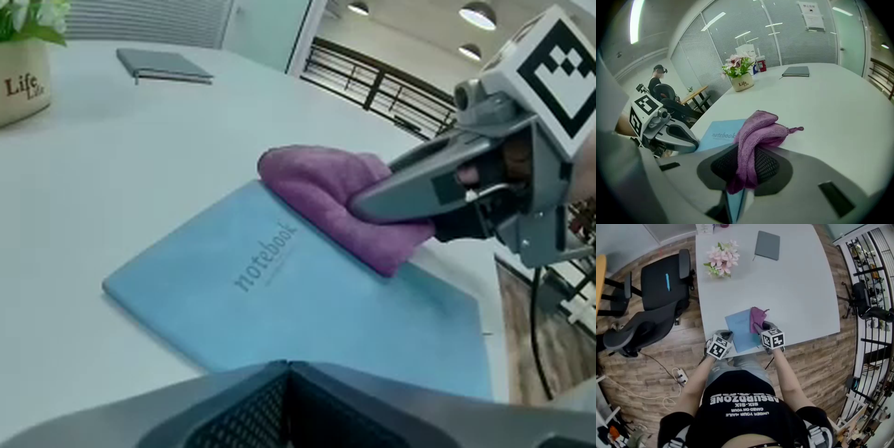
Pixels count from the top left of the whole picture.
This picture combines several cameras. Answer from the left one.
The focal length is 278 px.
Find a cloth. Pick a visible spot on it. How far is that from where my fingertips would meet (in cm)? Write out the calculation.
Where the fingertips would meet: pixel (305, 350), depth ≈ 11.0 cm
Cloth: pixel (327, 188), depth ≈ 20.3 cm
Forward = object depth − fingertip depth = 20.3 − 11.0 = 9.3 cm
Right of the fingertips ≈ 2.2 cm
Down from the fingertips ≈ -7.9 cm
Straight-line distance = √(forward² + right² + down²) = √(9.3² + 2.2² + (-7.9)²) = 12.4 cm
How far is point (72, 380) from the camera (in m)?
0.084
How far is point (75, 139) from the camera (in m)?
0.213
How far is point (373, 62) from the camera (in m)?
2.206
